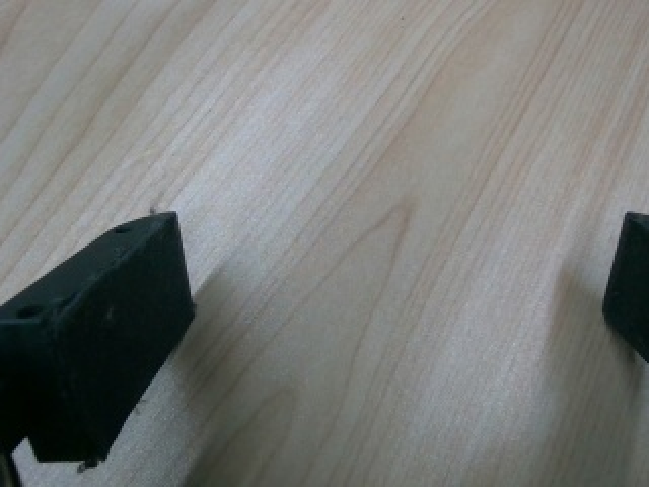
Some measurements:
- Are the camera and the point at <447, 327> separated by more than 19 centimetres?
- no
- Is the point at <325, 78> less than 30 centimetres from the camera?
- yes
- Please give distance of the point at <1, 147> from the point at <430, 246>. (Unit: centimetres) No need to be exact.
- 11 centimetres
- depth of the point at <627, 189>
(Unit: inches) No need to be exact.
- 4 inches
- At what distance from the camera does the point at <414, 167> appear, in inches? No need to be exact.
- 4 inches
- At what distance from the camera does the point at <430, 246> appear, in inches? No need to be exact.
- 4 inches
